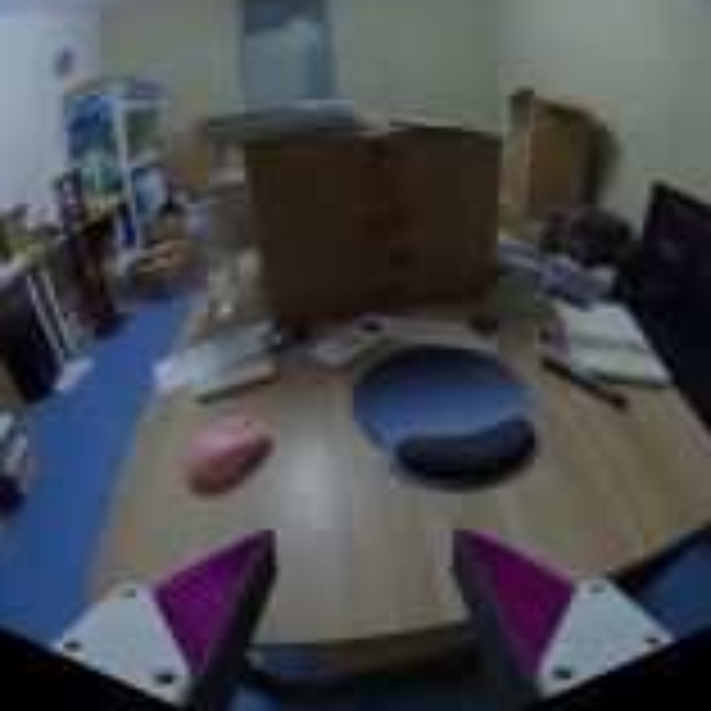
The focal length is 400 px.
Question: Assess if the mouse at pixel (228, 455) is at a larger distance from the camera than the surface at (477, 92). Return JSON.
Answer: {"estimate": false}

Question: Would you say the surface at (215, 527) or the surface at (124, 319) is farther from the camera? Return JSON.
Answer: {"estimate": "surface at (124, 319)"}

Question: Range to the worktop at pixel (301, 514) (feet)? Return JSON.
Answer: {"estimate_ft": 1.2}

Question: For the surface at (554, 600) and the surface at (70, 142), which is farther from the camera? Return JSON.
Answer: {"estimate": "surface at (70, 142)"}

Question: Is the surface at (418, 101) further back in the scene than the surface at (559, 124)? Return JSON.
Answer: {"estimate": true}

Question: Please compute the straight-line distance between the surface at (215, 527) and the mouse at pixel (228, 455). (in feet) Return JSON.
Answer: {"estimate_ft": 0.3}

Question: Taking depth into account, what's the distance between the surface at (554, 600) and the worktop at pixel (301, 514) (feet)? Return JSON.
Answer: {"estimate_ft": 1.0}

